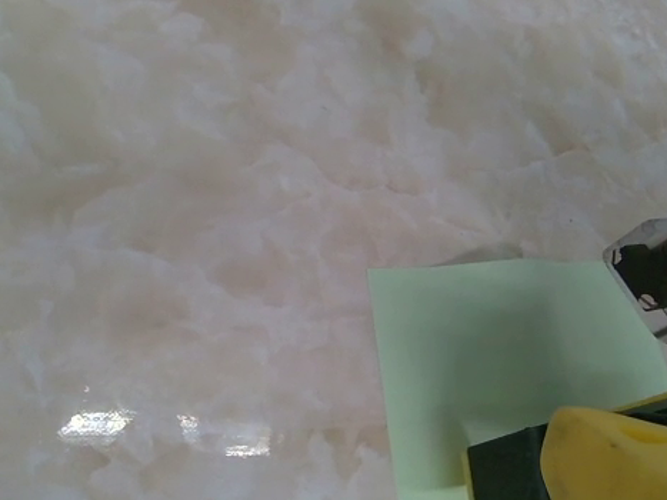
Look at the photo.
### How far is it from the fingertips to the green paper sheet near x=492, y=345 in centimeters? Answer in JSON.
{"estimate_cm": 21.1}

